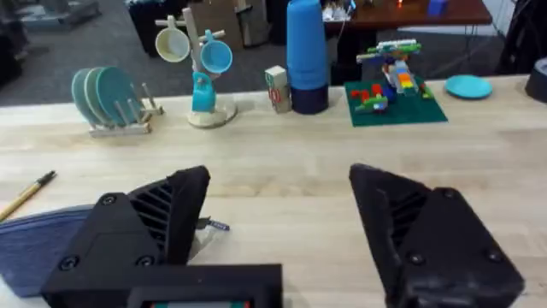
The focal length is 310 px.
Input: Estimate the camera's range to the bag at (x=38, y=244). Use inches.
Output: It's about 13in away.
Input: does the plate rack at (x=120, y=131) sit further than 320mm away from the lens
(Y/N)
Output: Y
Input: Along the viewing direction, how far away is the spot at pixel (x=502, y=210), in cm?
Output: Somewhere near 39cm.
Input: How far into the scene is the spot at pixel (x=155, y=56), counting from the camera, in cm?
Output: I'd estimate 337cm.
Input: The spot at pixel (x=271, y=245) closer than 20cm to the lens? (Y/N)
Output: N
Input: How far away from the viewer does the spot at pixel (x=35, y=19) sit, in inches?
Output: It's roughly 177in from the lens.
